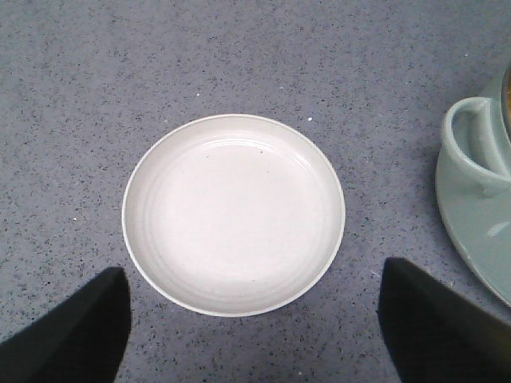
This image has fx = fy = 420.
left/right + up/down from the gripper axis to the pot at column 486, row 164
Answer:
Right: 0.165 metres, down: 0.024 metres
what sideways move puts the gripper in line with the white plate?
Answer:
Left: 0.014 metres
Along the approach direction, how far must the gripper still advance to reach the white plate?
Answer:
Roughly 0.250 metres
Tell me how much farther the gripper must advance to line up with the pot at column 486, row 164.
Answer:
Roughly 0.178 metres
